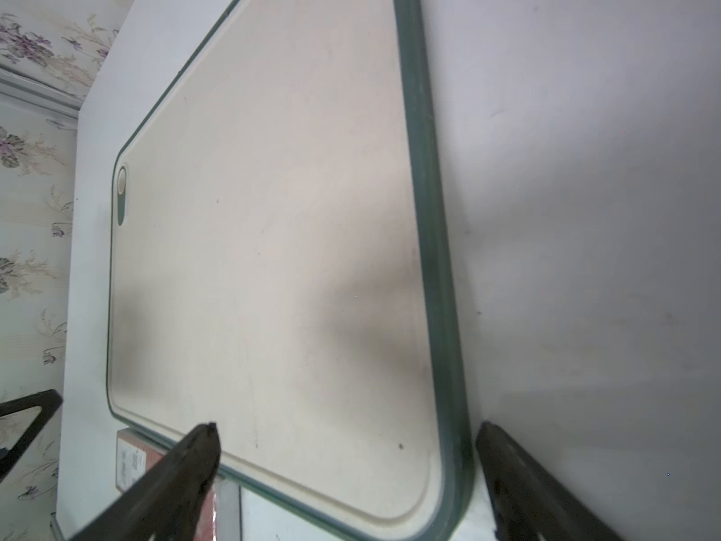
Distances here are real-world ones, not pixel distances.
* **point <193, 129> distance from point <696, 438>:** 0.275m
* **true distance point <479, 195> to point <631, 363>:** 0.055m
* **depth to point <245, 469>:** 0.157m
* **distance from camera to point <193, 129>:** 0.213m
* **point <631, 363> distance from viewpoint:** 0.078m
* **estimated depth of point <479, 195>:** 0.099m
